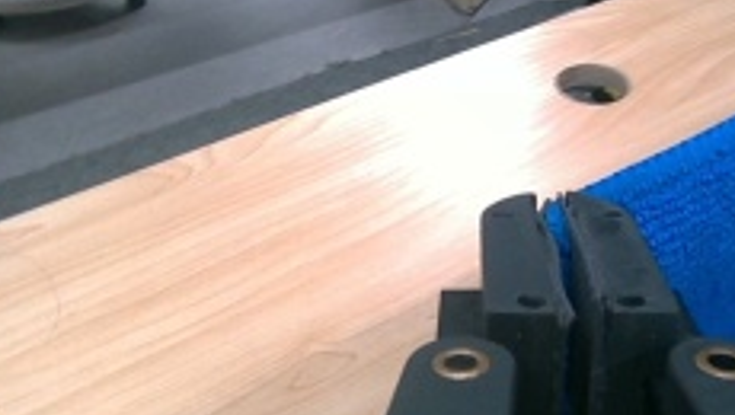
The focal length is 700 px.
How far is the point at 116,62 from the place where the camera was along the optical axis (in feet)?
5.531

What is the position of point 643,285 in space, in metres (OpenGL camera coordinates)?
(0.033, -0.009, -0.078)

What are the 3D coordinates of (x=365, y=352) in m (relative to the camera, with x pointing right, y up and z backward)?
(0.000, -0.065, -0.314)

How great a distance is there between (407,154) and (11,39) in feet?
5.509

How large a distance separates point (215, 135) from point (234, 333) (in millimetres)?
1155

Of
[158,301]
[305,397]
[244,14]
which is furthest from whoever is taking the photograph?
[244,14]

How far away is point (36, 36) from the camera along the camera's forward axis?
1.807m

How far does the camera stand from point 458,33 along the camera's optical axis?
165.7 centimetres

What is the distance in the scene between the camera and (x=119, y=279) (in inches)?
14.44

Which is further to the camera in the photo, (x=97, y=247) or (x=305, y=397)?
(x=97, y=247)

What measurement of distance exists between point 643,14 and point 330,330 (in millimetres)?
361

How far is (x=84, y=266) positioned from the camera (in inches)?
14.81

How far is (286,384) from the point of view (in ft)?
1.008

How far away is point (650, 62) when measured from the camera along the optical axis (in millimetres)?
462

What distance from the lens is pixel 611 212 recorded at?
0.322ft

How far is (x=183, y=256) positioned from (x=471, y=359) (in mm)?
319

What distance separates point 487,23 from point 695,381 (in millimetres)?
1705

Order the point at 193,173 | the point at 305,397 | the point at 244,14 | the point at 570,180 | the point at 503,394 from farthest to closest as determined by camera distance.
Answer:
the point at 244,14 > the point at 193,173 > the point at 570,180 > the point at 305,397 > the point at 503,394

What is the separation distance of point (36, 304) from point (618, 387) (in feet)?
1.118

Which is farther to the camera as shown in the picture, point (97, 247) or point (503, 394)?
point (97, 247)

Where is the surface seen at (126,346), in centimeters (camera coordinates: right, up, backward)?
(-10.7, -6.3, -33.5)

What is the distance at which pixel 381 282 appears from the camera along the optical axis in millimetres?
343

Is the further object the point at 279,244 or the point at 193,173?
the point at 193,173
